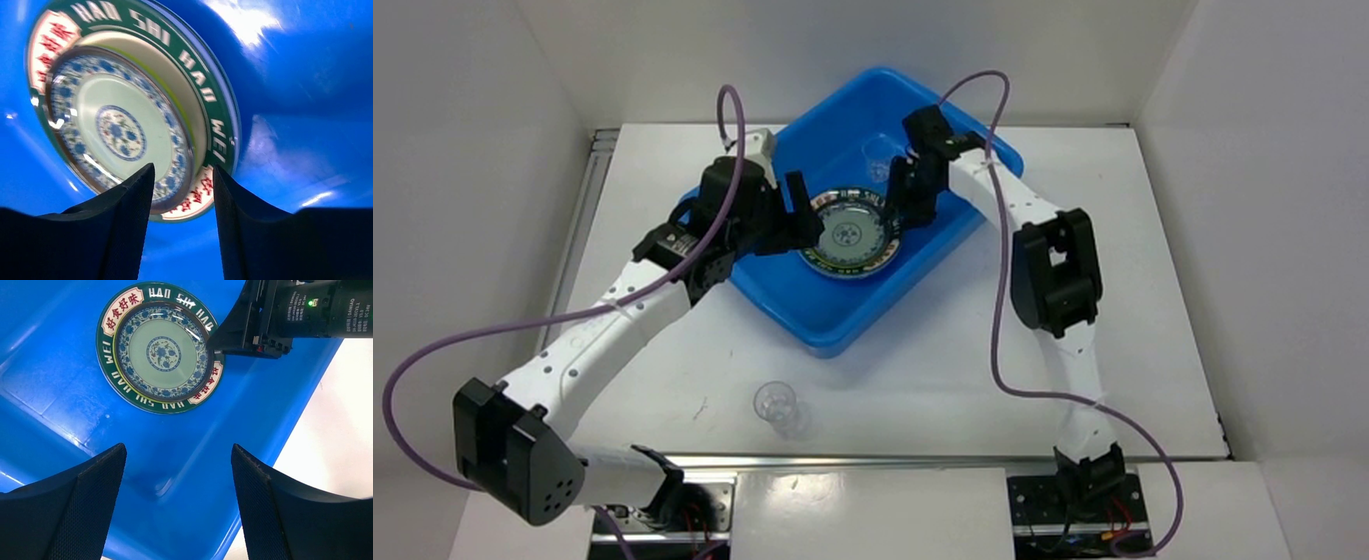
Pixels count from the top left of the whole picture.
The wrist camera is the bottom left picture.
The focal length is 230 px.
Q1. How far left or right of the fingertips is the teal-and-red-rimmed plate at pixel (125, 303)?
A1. 8.3 centimeters left

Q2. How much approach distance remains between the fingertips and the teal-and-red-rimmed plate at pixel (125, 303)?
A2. 25.2 centimeters

